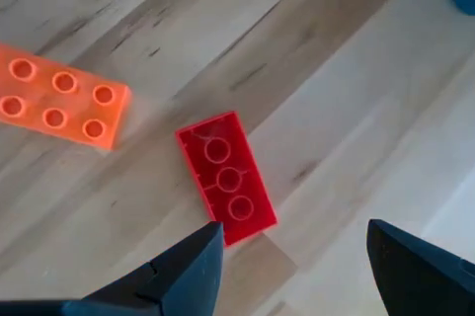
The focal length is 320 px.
The off-center distance of the loose brick near <226, 177> from the gripper centerline is 3cm to the left.
Along the tool axis, the loose brick near <226, 177> sits beyond the tool tip by 6cm.
